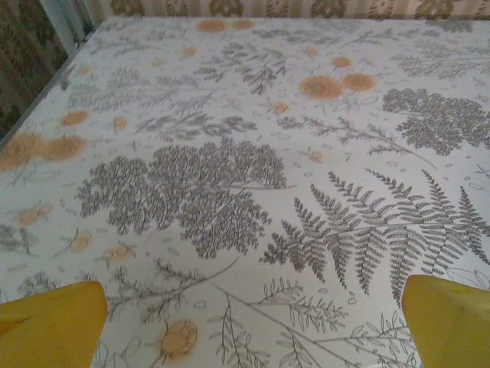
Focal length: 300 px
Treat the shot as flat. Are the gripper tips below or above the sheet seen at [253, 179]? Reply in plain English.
In the shot, the gripper tips are below the sheet seen at [253, 179].
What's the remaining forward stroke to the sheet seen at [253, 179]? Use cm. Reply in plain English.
13.6 centimetres forward.
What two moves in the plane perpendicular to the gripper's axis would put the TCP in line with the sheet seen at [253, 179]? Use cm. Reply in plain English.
It's 0.2 centimetres right and 2.4 centimetres down.
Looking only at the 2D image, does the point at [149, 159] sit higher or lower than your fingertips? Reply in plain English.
The point at [149, 159] is higher in the 2D image.
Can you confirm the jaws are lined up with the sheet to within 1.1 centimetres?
nope
